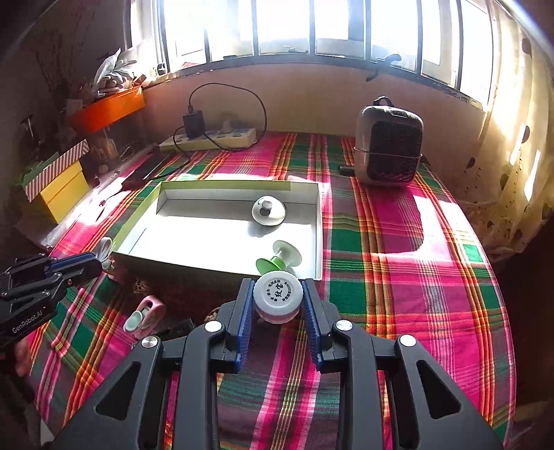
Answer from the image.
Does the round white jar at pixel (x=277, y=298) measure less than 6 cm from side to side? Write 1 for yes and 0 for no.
1
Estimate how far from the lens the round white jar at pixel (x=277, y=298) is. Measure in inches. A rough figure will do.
That's 4 in.
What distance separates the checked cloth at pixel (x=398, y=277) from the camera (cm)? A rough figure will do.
The checked cloth at pixel (x=398, y=277) sits about 20 cm away.
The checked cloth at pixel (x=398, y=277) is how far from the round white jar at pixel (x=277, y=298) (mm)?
That's roughly 162 mm.
